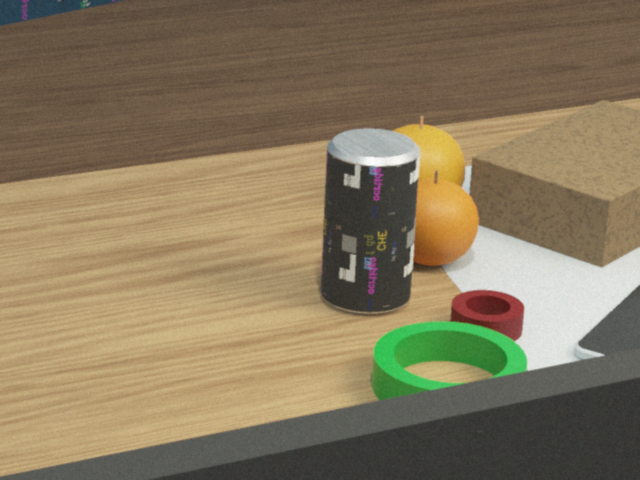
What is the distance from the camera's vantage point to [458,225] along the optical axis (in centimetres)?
140.4

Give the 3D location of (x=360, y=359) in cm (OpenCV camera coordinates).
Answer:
(2.8, 8.2, 129.1)

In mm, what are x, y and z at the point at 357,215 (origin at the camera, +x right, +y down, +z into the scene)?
(26, -17, 1319)

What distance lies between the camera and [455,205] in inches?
55.33

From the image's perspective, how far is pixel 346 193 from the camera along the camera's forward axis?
1.317 m

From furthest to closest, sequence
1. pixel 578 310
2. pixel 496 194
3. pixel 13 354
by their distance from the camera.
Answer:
pixel 496 194 → pixel 578 310 → pixel 13 354

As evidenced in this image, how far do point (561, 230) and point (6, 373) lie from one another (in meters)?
0.457

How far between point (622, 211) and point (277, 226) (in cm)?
27.1

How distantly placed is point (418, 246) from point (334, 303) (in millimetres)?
91

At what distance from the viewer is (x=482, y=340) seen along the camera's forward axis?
127.7 cm

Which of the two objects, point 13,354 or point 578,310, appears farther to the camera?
point 578,310

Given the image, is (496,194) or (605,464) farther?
(496,194)

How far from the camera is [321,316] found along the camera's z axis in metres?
1.350

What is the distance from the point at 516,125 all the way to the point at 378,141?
0.423 metres

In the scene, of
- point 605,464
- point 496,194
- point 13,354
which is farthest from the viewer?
point 496,194

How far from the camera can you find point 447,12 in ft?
14.054

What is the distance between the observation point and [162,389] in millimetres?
1240

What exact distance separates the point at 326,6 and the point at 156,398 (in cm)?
312.8

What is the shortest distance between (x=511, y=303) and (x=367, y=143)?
0.153 metres

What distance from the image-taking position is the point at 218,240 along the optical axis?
1466 mm

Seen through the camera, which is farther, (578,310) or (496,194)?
(496,194)

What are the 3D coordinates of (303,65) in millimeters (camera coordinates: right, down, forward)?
(-34, -361, 3895)

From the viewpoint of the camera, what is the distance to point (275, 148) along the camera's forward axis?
1653mm
